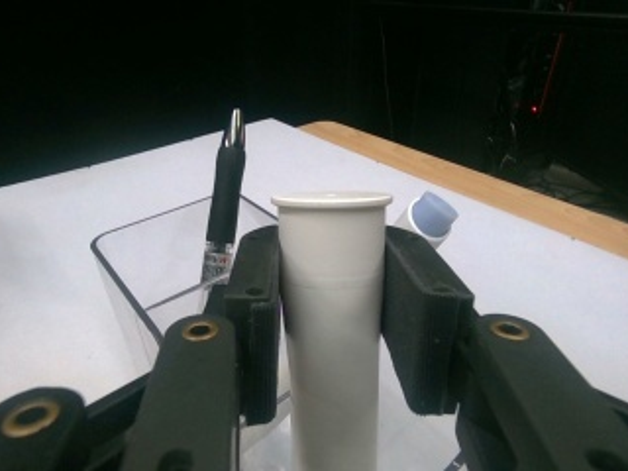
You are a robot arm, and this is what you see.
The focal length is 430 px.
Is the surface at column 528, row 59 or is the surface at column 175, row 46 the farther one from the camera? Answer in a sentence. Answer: That's the surface at column 528, row 59.
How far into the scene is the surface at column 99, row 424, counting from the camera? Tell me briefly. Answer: About 0.059 m from the camera.
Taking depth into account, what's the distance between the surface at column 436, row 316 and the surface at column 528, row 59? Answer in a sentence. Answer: I'd say 1.968 m.
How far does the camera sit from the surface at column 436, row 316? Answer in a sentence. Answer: The depth is 0.074 m.
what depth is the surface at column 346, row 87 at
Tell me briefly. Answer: Somewhere near 1.317 m.
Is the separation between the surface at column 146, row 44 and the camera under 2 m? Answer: Yes.
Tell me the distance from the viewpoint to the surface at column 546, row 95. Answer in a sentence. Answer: It's 1.755 m away.
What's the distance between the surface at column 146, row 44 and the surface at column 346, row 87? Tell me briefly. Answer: Around 0.653 m, point to point.
